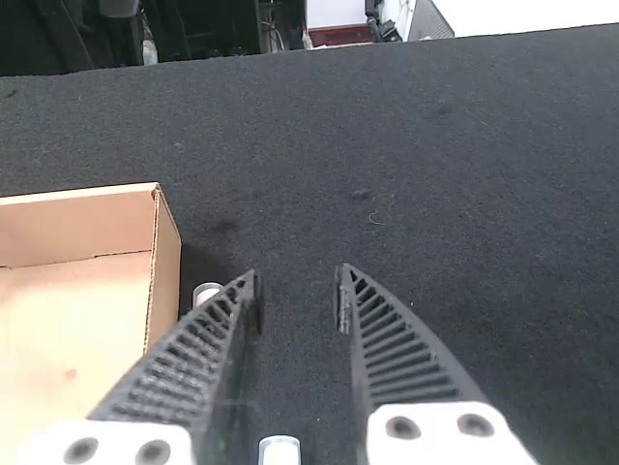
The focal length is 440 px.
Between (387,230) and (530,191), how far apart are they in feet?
0.327

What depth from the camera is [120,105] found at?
35.6 cm

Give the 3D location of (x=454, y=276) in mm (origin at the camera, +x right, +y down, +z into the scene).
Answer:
(84, 27, 246)

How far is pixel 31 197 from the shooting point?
22.5cm

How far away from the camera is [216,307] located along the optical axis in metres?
0.114

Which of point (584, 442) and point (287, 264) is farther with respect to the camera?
point (287, 264)

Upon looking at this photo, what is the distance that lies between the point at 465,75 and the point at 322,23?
60.09 inches

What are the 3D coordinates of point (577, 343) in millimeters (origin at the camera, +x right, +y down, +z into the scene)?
(137, 58, 220)

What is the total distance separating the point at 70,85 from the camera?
37.6 cm

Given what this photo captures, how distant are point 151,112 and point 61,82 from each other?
99mm

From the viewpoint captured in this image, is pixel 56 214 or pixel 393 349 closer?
pixel 393 349

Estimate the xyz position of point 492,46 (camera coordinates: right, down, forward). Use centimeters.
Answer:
(16.7, -16.0, 38.9)

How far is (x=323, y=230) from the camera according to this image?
27.0 centimetres

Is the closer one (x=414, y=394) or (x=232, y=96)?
(x=414, y=394)

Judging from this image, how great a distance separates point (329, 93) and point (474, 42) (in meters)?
0.149

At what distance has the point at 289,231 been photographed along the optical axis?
0.885 ft

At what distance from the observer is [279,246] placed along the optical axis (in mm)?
263

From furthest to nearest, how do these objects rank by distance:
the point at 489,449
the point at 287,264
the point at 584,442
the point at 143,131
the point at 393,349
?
the point at 143,131 → the point at 287,264 → the point at 584,442 → the point at 393,349 → the point at 489,449

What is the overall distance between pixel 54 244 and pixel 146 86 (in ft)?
0.581

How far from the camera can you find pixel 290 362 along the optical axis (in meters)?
0.219

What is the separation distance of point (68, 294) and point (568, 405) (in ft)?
0.858

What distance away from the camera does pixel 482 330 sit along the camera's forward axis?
22.6 centimetres

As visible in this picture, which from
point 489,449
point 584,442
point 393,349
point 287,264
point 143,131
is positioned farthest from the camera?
point 143,131
